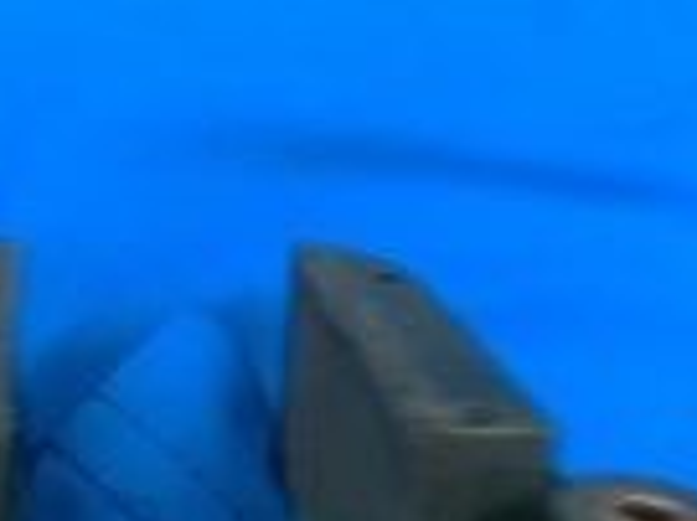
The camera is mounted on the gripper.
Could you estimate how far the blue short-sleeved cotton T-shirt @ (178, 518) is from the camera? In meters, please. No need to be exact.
About 0.09 m.

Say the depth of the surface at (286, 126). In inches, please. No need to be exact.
Maybe 5 in.

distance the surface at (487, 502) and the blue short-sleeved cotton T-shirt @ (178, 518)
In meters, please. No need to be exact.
About 0.03 m, straight-line.

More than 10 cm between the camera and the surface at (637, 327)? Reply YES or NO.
YES

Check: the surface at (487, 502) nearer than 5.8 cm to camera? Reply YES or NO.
NO

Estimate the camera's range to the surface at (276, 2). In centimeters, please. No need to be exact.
Close to 14 cm.

